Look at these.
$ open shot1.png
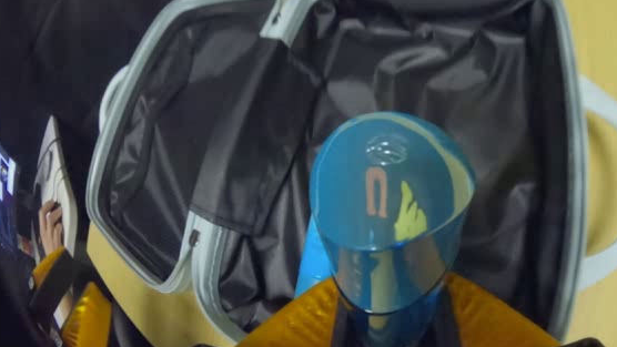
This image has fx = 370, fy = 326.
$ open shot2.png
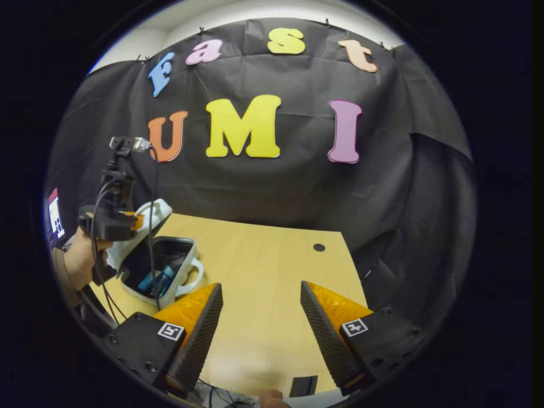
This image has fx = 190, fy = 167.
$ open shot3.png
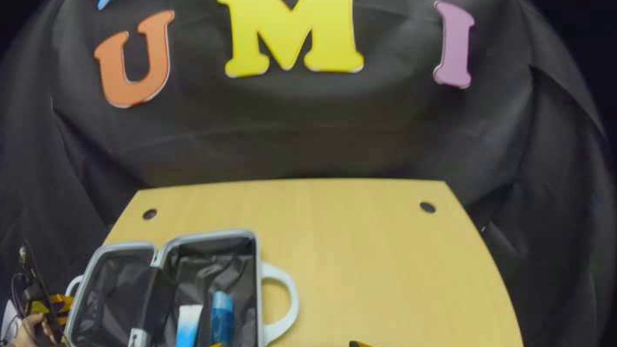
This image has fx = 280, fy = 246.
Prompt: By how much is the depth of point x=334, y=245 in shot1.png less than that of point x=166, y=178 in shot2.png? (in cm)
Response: 83.0

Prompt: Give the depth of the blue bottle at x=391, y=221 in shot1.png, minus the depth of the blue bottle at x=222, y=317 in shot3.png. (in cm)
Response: -30.5

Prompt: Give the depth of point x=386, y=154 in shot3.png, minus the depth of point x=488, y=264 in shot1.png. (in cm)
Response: 60.7

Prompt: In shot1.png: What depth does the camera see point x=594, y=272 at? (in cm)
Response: 15.8

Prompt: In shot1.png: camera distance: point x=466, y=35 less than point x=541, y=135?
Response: no

